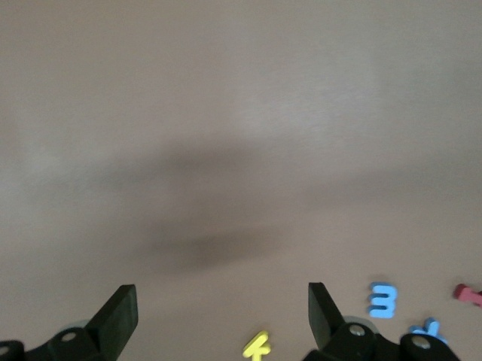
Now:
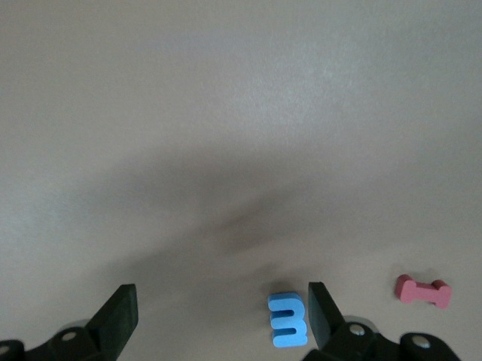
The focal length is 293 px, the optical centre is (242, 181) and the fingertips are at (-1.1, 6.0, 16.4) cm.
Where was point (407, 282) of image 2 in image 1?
[465, 289]
